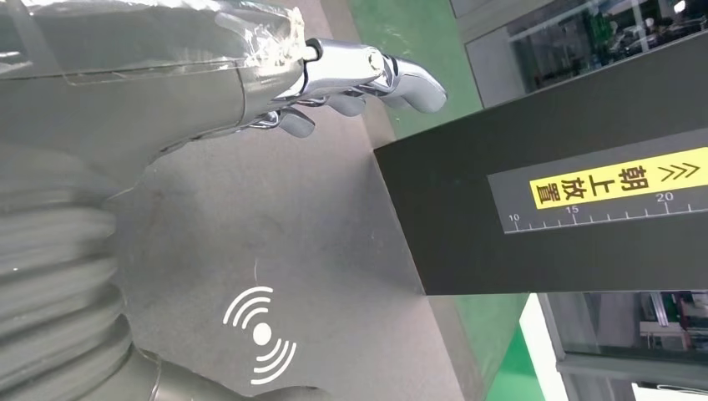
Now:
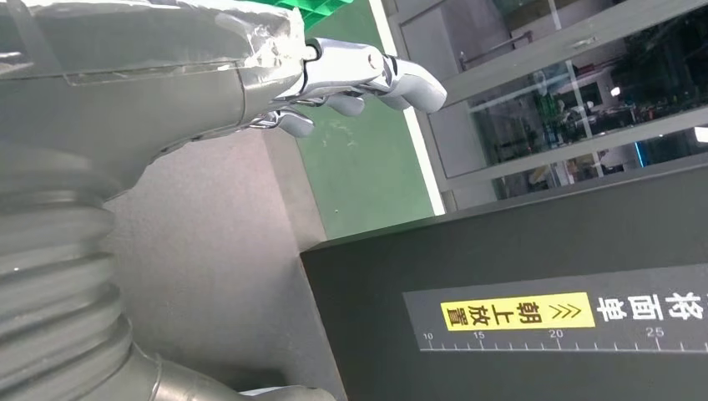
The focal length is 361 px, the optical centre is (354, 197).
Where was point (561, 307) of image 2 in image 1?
[674, 168]
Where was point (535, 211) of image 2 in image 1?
[652, 63]
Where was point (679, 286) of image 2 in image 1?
out of view
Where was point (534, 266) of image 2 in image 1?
[645, 125]
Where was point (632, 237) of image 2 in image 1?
out of view
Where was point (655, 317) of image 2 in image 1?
out of view
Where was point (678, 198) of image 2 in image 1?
out of view
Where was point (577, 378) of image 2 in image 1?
[685, 241]
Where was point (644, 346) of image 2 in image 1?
out of view
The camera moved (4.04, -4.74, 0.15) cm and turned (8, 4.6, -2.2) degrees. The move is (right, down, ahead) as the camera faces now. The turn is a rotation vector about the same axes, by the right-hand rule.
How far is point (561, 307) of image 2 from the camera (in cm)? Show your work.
In image 1: (674, 168)
Lens distortion: small
Corrected for the turn = (674, 168) rotated by (-8, -4.6, 2.2) degrees = (626, 230)
Disparity in y = 230 - 307 = -77 px
Pixels from centre = 230 - 197 = 33 px
Depth = (focal length * move down - pixels from centre * move ahead) / disparity = (361 * (-4.74) - 33 * 0.15) / (-77) = (-1711.14 - 4.95) / (-77) = -1716.09 / (-77) = 22.3 cm
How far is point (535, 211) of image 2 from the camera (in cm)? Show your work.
In image 1: (652, 63)
Lens distortion: small
Corrected for the turn = (652, 63) rotated by (-8, -4.6, 2.2) degrees = (600, 134)
Disparity in y = 134 - 211 = -77 px
Pixels from centre = 134 - 197 = -63 px
Depth = (focal length * move down - pixels from centre * move ahead) / disparity = (361 * (-4.74) - (-63) * 0.15) / (-77) = (-1711.14 - (-9.45)) / (-77) = -1701.69 / (-77) = 22.1 cm
